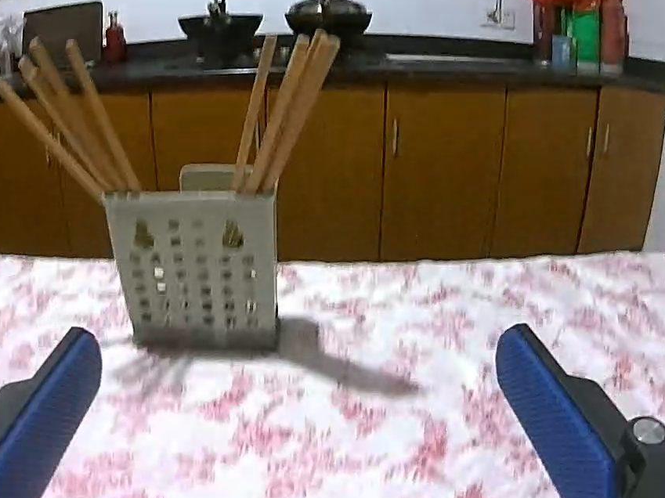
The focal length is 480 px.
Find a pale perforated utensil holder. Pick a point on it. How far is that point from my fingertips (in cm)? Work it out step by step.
Where the fingertips would meet: pixel (304, 332), depth ≈ 12.9 cm
Pale perforated utensil holder: pixel (196, 251), depth ≈ 35.7 cm
Ahead = object depth − fingertip depth = 35.7 − 12.9 = 22.8 cm
Right of the fingertips ≈ -8.0 cm
Down from the fingertips ≈ 0.3 cm
Straight-line distance = √(ahead² + right² + down²) = √(22.8² + (-8.0)² + 0.3²) = 24.2 cm
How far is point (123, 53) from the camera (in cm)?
192.1
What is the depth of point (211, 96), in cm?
148.2
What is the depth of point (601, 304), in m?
0.433
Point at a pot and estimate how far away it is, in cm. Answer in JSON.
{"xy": [340, 15], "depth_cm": 155.6}
